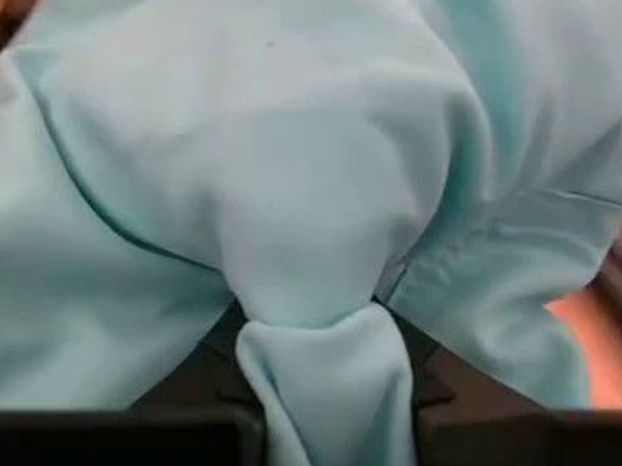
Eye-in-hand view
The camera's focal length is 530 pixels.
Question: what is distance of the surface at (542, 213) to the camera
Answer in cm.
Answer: About 13.6 cm

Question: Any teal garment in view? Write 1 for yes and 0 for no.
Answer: 1

